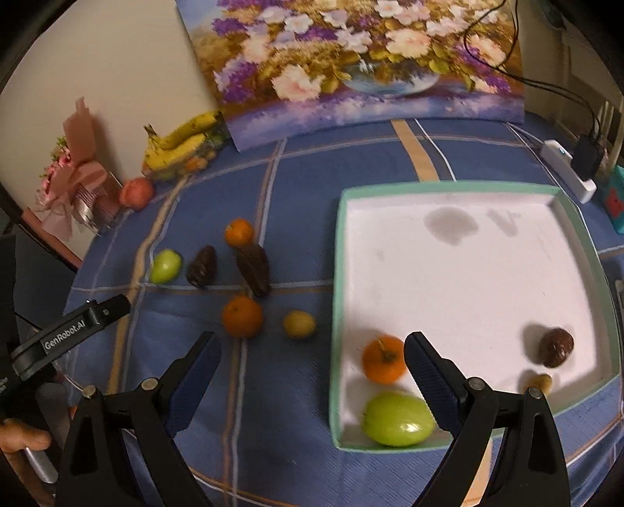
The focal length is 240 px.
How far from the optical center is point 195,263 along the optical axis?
0.252m

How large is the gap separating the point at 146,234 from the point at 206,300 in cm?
24.2

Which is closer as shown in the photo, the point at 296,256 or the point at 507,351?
the point at 507,351

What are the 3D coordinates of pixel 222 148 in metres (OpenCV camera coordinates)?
(-0.194, -0.261, 0.454)

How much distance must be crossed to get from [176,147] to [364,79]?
1.283 feet

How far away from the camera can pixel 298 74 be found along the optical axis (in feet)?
0.979

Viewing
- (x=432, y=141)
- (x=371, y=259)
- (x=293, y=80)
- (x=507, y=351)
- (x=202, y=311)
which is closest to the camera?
(x=507, y=351)

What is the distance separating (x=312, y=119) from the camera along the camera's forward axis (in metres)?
0.361

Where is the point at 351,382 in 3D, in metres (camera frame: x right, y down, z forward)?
(0.032, 0.091, 0.171)

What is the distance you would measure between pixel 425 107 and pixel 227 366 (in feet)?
1.555

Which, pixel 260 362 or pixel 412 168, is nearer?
pixel 260 362

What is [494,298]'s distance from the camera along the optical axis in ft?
0.543

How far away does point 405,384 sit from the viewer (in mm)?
158

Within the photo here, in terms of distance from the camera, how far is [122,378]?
229mm

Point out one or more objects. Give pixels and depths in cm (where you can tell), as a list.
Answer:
- flower painting (363,62)
- green mango (398,420): 11.9 cm
- dark round fruit (556,346)
- power strip (569,170)
- small yellow fruit (298,324): 19.1 cm

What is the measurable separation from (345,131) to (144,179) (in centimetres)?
44.8

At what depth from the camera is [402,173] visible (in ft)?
0.851

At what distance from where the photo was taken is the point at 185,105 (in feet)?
1.273
